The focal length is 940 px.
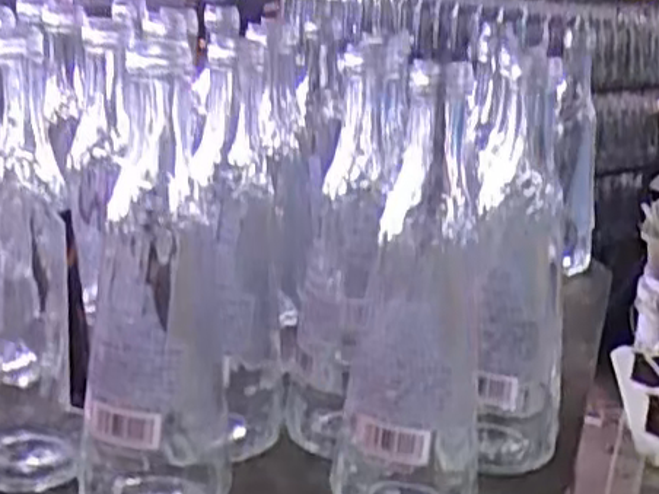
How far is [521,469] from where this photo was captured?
0.489m

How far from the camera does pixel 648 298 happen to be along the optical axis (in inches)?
91.87

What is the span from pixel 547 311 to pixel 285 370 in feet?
0.470

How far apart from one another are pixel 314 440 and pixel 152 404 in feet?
0.405

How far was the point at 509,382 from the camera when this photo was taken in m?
0.463

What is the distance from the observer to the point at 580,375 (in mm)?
617

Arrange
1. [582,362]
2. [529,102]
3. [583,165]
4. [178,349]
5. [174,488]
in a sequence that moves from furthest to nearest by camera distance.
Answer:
[583,165] > [582,362] > [529,102] > [174,488] > [178,349]

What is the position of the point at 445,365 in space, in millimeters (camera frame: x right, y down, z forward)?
(49, 50, 397)

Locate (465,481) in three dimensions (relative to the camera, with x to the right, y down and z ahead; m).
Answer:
(0.065, 0.112, 0.443)

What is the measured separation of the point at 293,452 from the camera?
19.58 inches

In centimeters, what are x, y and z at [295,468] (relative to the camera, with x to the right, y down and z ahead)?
(-1.8, 11.5, 48.5)

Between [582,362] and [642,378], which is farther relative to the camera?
[642,378]

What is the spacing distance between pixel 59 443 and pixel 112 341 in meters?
0.101

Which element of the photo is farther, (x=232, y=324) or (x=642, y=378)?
(x=642, y=378)

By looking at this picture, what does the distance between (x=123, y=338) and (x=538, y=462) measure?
0.764 ft

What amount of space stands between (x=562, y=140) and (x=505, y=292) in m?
0.545

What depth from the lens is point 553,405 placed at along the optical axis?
20.24 inches

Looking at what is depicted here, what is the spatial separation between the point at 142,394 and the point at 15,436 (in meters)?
0.113

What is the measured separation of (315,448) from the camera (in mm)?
495

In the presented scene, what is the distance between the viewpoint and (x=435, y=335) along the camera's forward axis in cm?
39.4

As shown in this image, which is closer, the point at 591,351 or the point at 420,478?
the point at 420,478

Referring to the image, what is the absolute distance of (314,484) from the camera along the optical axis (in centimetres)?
46.9

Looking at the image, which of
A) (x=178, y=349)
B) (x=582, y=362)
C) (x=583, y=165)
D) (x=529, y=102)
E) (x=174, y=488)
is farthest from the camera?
(x=583, y=165)
